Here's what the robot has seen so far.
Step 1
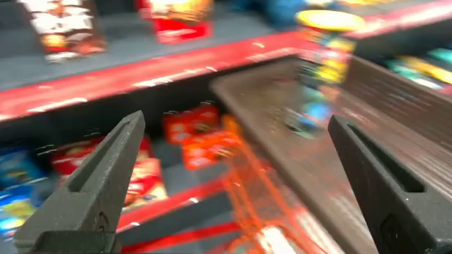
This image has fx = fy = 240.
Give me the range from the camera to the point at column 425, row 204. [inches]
2.8in
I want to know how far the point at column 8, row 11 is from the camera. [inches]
19.7in
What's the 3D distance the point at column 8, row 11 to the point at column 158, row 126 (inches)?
16.7in
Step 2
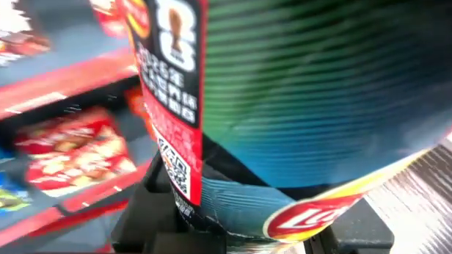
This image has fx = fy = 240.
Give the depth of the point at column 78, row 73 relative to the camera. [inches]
15.9in
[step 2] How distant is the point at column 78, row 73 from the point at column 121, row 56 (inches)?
3.1in
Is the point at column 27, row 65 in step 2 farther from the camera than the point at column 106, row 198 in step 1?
yes
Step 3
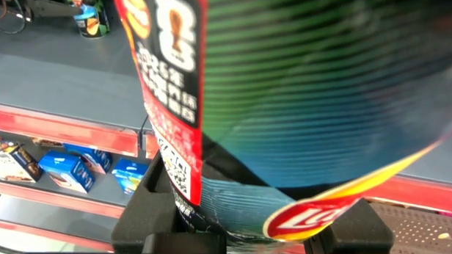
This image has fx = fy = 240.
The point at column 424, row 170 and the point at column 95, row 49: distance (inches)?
24.1in
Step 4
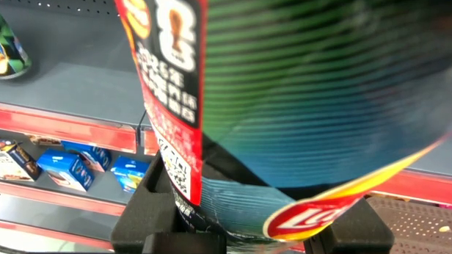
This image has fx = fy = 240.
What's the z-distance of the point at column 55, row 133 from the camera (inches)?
15.3in
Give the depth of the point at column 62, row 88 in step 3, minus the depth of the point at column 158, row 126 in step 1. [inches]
-12.4in
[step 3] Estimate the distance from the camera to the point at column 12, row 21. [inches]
21.5in
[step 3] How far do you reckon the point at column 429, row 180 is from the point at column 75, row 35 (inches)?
27.3in
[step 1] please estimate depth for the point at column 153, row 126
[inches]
28.8in
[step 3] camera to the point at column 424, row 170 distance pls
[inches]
13.8in
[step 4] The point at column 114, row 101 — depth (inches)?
15.6in
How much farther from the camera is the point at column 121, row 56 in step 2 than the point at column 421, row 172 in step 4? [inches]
3.5in
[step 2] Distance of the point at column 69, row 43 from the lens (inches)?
16.4in
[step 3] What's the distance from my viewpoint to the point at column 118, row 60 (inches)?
18.3in
